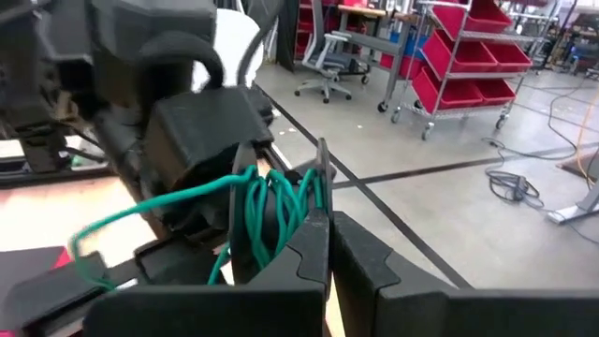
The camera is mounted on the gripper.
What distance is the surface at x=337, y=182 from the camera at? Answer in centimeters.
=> About 200.2cm
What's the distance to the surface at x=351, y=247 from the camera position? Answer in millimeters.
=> About 76mm
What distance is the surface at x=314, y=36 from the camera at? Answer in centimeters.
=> About 330.1cm
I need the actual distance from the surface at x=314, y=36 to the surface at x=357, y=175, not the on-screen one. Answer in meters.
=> About 1.930m
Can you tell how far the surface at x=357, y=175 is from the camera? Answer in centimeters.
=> About 210.4cm
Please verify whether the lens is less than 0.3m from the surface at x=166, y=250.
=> Yep
